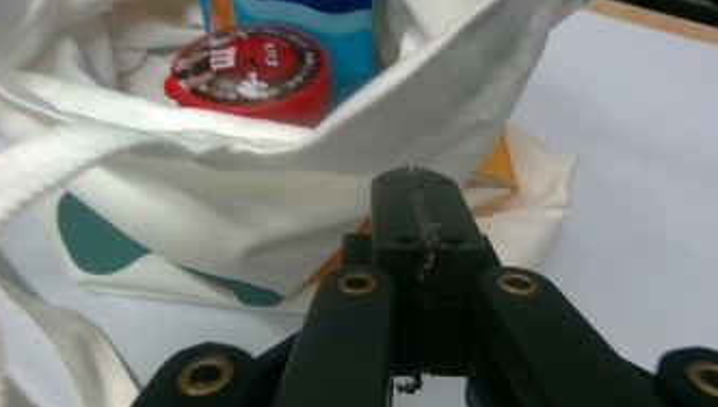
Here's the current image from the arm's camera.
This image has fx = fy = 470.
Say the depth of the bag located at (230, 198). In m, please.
0.138 m
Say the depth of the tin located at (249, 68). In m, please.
0.184 m
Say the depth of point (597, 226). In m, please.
0.234 m
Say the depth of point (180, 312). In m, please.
0.197 m
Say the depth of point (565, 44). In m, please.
0.348 m
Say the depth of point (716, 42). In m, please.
0.398 m
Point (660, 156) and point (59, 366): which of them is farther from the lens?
Point (660, 156)
